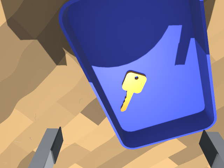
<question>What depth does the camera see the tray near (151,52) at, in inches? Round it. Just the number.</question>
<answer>7</answer>
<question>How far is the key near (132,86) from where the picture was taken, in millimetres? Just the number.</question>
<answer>183</answer>
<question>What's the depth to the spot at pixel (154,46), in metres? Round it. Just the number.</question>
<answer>0.17</answer>
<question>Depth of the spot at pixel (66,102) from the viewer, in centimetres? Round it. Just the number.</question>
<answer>20</answer>
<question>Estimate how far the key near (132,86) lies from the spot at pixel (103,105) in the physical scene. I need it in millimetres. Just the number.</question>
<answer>35</answer>
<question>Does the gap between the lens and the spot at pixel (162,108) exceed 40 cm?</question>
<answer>No.</answer>
